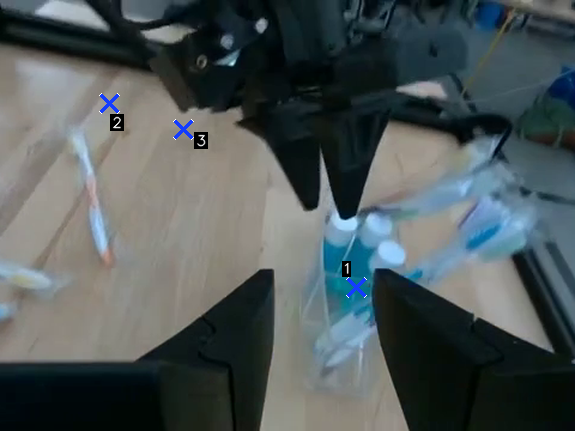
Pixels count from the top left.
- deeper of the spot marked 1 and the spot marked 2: The spot marked 2.
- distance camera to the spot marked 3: 0.50 meters.
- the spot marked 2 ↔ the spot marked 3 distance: 0.11 meters.
